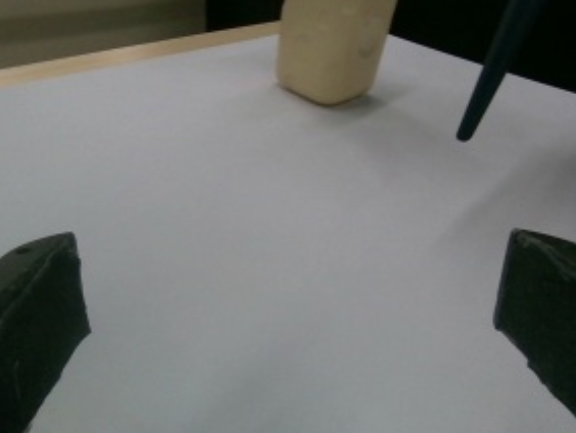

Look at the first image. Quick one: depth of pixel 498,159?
391 millimetres
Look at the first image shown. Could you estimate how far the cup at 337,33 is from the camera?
381 millimetres
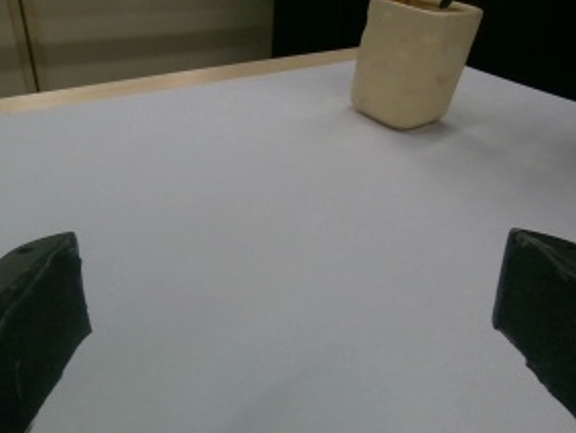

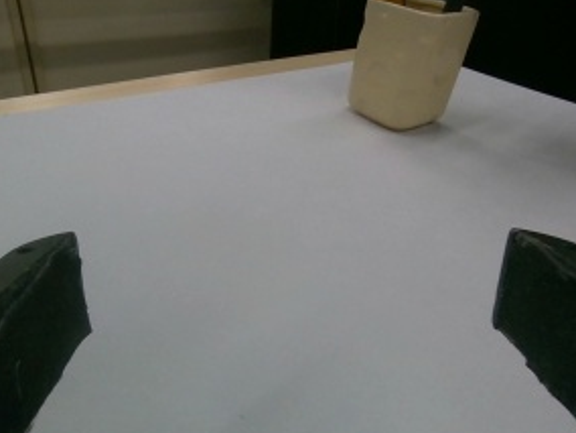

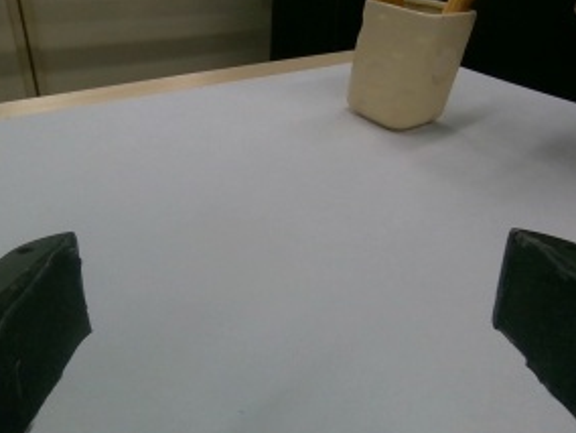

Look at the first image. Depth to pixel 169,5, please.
1665 millimetres
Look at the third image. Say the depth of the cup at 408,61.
404 millimetres
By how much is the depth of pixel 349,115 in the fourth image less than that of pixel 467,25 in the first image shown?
430 millimetres
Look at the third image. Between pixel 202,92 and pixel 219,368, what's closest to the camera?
pixel 219,368
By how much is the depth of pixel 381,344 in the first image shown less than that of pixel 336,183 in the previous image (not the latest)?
130 millimetres
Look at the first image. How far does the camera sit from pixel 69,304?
82 millimetres
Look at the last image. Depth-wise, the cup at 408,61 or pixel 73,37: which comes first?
the cup at 408,61
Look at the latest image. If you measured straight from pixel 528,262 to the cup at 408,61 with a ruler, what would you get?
356 millimetres
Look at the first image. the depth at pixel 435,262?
271 millimetres
